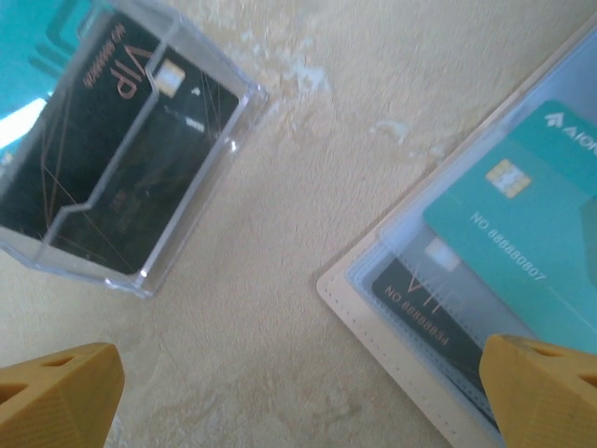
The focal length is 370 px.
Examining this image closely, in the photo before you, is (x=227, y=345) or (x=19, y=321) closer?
(x=227, y=345)

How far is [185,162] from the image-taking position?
153 millimetres

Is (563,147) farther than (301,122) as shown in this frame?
No

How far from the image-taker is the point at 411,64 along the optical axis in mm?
145

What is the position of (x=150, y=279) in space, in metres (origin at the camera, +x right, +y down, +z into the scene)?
(-0.064, 0.026, 0.161)

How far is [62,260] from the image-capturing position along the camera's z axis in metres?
0.136

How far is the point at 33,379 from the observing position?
0.236 ft

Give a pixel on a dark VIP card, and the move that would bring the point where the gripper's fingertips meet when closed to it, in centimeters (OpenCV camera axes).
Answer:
(420,309), offset (4.2, -0.4, 3.0)

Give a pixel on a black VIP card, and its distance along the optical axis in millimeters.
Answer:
(125,161), 139 millimeters

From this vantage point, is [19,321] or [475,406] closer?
[475,406]

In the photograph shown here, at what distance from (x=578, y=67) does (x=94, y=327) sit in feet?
0.718

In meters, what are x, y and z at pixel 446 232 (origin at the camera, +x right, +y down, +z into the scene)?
(0.052, 0.004, 0.124)

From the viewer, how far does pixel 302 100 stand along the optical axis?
0.157 m

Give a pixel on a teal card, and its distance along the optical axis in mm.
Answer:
(522,234), 114 mm

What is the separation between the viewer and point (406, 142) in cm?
14.0

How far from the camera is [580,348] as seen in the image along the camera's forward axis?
0.342 ft

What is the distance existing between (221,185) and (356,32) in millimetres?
88

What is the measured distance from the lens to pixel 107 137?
0.440 ft

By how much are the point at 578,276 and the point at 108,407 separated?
13.6 cm

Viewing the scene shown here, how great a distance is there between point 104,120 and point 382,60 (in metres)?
0.112
